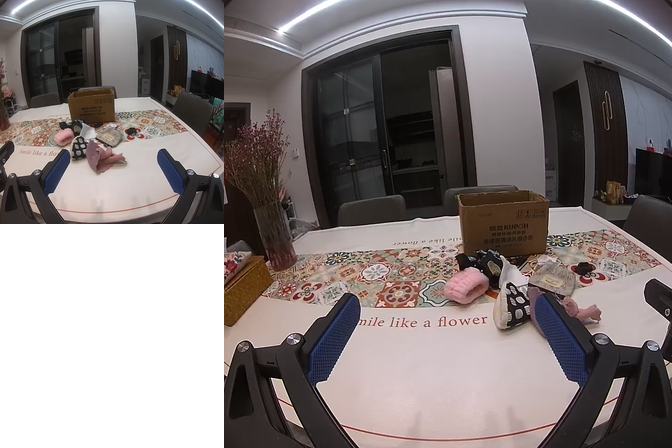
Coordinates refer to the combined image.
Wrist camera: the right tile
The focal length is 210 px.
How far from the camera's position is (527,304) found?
13.27 inches

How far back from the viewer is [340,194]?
6.243ft

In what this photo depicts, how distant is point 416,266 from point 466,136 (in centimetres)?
132.1

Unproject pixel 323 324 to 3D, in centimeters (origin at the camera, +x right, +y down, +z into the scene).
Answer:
(-5.5, 4.4, 7.5)

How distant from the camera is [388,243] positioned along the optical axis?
733 mm

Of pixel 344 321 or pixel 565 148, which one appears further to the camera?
pixel 565 148

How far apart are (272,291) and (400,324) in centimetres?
46.2

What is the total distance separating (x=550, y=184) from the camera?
142.19 inches

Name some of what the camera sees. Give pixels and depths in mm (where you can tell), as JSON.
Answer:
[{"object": "tabletop", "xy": [416, 378], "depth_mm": 246}, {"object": "woven tissue box", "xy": [236, 293]}]

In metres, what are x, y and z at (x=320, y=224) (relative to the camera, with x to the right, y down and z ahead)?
(-1.294, -0.012, 1.887)

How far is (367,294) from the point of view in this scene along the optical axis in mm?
456

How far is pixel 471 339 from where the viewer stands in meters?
0.31

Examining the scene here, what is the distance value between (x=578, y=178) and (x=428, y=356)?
3.39 metres

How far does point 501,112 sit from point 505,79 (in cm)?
30.5

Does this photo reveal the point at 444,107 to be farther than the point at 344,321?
Yes

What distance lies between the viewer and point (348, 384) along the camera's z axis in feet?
0.75

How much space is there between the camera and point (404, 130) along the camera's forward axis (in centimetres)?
360.0

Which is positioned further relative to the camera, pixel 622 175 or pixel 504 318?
pixel 622 175
